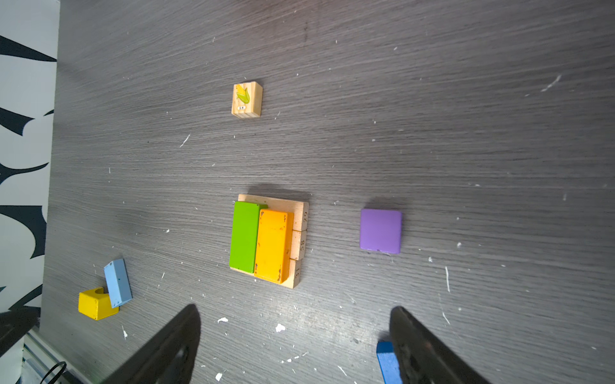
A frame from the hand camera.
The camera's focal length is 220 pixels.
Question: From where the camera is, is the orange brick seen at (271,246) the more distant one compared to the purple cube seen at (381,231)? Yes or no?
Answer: Yes

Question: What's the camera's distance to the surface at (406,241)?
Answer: It's about 17.0 centimeters away.

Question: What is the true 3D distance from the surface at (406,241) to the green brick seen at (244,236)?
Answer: Roughly 14.0 centimeters in a straight line.

